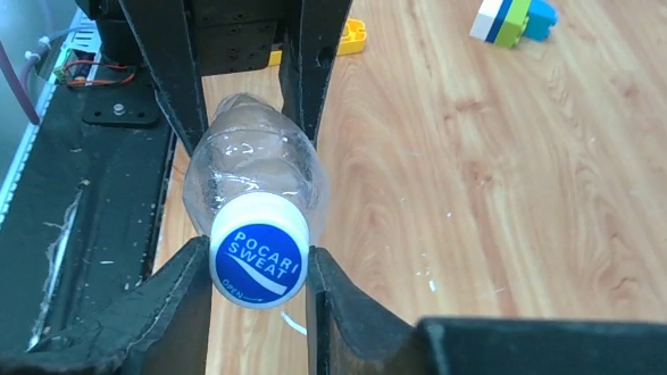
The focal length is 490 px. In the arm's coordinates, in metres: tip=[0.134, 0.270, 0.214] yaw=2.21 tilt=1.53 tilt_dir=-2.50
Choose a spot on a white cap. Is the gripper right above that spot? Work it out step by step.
White cap: pixel (258, 232)
Spot straight below the gripper: (259, 253)
Error right in the image ≈ -0.001 m
Error up in the image ≈ -0.003 m
Image right, in the arm's axes = (cos(yaw), sin(yaw)) = (cos(2.21), sin(2.21)) = (-0.597, 0.803)
Image up, in the arm's axes = (-sin(yaw), cos(yaw)) = (-0.803, -0.597)
Move = error right × image right + error up × image up = -0.001 × (-0.597, 0.803) + (-0.003) × (-0.803, -0.597) = (0.003, 0.001) m
Goal = tip + move = (0.134, 0.270) + (0.003, 0.001) = (0.137, 0.271) m
Length of the move = √(0.003² + 0.001²) = 0.003 m
Lined up (within 0.02 m)? 0.003 < 0.02, so yes
